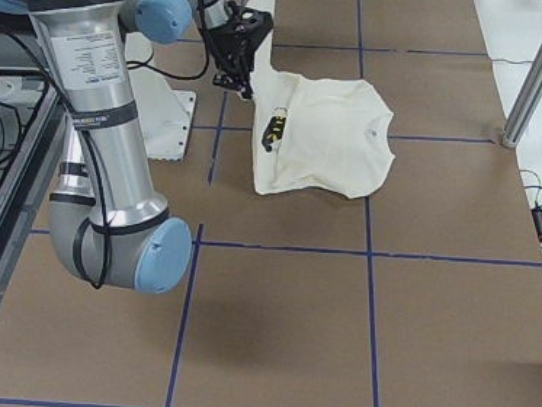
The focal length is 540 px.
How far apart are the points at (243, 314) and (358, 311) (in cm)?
24.6
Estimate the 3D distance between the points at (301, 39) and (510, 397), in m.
1.245
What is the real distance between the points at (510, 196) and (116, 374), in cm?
102.3
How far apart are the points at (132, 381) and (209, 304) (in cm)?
22.5
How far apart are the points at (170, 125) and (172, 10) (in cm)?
67.6
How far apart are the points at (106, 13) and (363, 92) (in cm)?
105.8
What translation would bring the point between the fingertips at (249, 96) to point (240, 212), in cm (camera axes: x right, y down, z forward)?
-2.9, 22.2, 20.0
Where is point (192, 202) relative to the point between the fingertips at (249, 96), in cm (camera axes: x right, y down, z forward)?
-14.8, 19.5, 21.7
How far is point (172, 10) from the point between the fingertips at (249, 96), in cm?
33.3
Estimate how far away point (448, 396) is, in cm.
104.3
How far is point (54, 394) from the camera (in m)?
1.044
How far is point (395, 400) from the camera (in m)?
1.037
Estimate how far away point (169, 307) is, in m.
1.153
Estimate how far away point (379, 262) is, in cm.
122.6
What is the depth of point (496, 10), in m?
2.024
